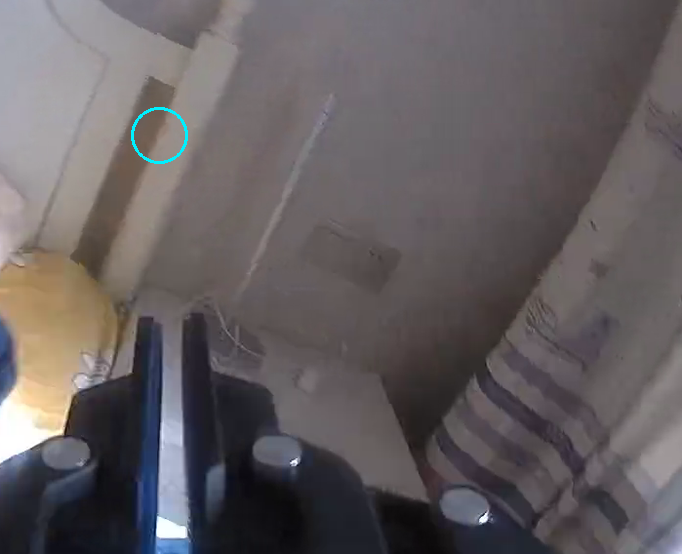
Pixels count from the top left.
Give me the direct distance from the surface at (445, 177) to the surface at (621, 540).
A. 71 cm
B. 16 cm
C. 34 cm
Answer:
A. 71 cm
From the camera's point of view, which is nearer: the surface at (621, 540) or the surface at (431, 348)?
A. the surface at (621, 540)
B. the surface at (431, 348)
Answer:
A. the surface at (621, 540)
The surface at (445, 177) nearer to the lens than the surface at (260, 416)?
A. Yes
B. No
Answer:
B. No
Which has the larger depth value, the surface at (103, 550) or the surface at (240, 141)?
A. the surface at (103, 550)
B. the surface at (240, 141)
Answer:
B. the surface at (240, 141)
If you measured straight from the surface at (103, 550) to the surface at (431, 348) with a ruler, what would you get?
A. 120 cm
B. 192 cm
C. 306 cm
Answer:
A. 120 cm
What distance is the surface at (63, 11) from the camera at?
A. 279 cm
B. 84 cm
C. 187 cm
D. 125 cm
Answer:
B. 84 cm
